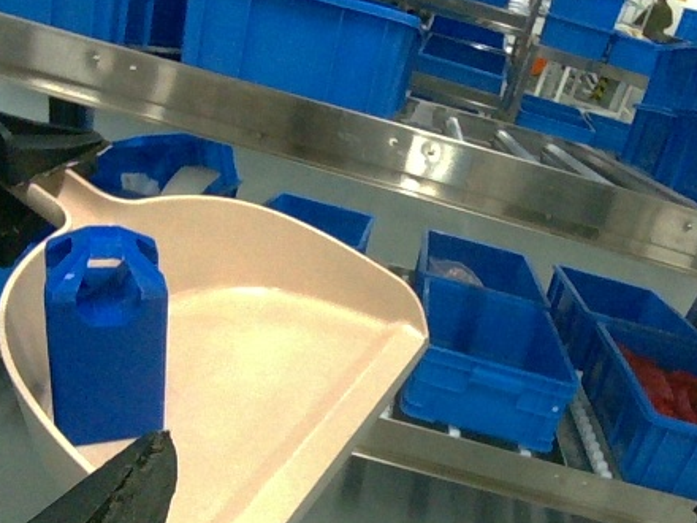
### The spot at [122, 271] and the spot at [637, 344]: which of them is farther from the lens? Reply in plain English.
Between the spot at [122, 271] and the spot at [637, 344], the object deeper in the scene is the spot at [637, 344].

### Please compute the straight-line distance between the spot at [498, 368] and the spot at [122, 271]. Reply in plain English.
Measured point to point, the spot at [498, 368] and the spot at [122, 271] are 101.3 centimeters apart.

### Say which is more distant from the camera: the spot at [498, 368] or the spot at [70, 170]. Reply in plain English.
Of the pair the spot at [498, 368] and the spot at [70, 170], the one farther out is the spot at [498, 368].

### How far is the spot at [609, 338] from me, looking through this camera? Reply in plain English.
The spot at [609, 338] is at a depth of 146.5 centimeters.

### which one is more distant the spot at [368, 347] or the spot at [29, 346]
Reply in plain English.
Of the spot at [368, 347] and the spot at [29, 346], the one sitting further away is the spot at [368, 347].

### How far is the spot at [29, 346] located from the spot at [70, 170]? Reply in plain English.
The straight-line distance between the spot at [29, 346] and the spot at [70, 170] is 11.6 centimeters.

